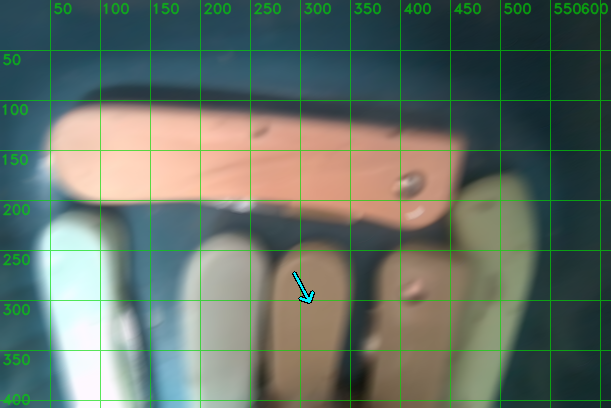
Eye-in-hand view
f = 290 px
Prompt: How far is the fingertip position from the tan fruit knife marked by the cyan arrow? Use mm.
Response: about 39 millimetres

